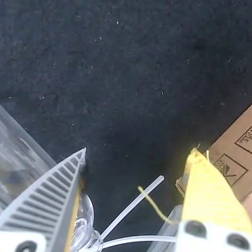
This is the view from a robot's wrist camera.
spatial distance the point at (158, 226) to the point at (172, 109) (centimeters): 8.7
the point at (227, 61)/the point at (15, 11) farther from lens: point at (227, 61)
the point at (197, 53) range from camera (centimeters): 14.4
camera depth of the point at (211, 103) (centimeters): 15.5
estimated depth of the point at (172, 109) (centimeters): 15.1
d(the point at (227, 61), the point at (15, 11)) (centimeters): 12.3
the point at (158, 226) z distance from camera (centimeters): 17.5
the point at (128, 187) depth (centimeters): 16.2
